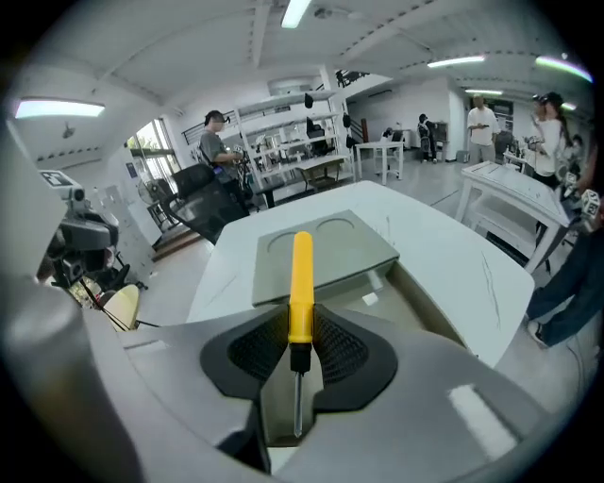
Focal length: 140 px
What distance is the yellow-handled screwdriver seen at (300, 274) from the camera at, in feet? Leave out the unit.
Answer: 0.4
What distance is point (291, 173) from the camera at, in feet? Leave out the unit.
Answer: 10.5
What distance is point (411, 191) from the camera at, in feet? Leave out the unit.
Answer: 6.6
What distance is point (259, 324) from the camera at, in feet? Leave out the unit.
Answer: 0.2
